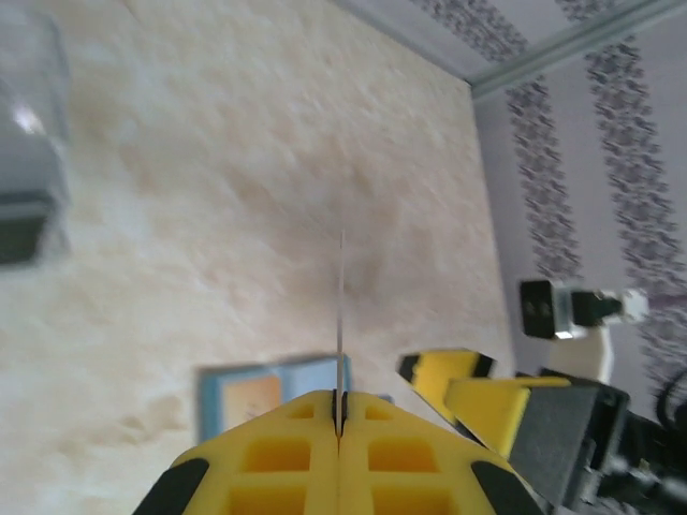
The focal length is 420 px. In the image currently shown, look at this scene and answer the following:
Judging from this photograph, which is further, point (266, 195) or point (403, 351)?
point (403, 351)

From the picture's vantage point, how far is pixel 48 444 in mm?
242

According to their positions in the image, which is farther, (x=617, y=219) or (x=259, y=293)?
(x=617, y=219)

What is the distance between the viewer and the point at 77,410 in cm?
25.5

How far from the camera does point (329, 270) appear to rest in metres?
0.428

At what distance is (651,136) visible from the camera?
62.4 centimetres

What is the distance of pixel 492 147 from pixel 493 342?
0.371 m

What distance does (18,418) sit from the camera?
23.4 cm

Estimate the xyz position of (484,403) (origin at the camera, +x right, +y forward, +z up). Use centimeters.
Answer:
(7.3, 20.6, -7.0)

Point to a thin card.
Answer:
(340, 311)

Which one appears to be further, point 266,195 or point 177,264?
point 266,195

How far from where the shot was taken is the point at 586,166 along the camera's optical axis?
68.5cm

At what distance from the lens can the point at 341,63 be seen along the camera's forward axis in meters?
0.498

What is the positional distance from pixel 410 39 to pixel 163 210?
1.606ft

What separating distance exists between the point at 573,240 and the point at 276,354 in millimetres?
568

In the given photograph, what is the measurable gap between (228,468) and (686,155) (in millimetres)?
763

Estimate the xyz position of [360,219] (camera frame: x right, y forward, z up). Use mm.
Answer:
(27, 475, 47)

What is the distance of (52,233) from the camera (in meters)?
0.260
